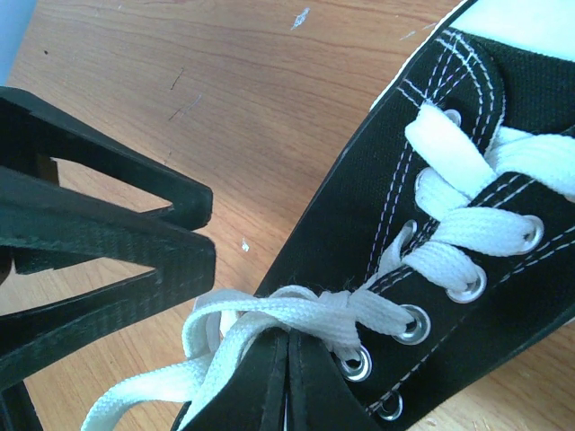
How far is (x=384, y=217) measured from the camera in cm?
11.3

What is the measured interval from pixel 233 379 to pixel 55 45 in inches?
17.25

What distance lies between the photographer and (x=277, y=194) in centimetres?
17.4

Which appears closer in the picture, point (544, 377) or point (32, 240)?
point (32, 240)

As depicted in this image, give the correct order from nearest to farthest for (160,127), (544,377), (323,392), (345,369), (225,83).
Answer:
1. (323,392)
2. (345,369)
3. (544,377)
4. (225,83)
5. (160,127)

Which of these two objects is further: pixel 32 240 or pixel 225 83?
pixel 225 83

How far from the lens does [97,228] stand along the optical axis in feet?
0.265

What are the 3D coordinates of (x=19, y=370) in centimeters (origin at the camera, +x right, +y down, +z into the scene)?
(-6.7, 3.9, 8.7)

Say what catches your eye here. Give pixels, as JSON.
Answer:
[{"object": "white lace", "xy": [296, 311]}]

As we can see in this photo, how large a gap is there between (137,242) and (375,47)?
132 mm

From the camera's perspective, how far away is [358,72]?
0.160 metres

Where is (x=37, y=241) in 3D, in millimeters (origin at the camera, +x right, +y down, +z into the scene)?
(-54, 6, 75)

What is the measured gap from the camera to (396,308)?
0.080 meters

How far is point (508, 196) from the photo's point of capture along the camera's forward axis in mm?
76

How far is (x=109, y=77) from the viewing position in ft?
0.950

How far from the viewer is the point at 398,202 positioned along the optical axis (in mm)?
109

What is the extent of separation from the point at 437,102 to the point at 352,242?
0.050 metres

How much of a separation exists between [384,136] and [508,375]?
0.086 meters
